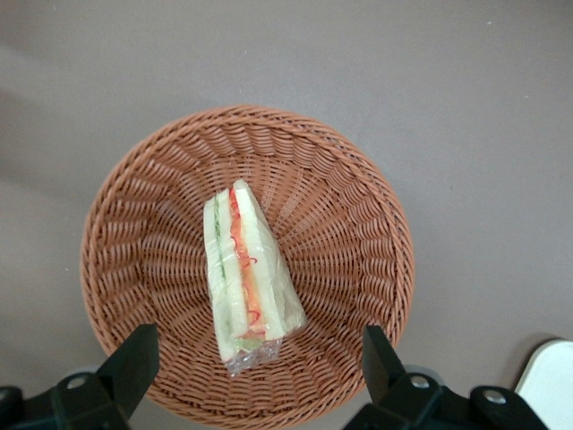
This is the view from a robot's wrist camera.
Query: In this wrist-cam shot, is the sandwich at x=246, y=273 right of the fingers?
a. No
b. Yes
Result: a
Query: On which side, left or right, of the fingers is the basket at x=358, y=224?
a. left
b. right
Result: b
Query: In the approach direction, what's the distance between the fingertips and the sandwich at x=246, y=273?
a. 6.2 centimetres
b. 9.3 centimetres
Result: b
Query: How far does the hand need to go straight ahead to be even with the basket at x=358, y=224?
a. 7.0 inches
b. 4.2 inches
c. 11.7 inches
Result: a
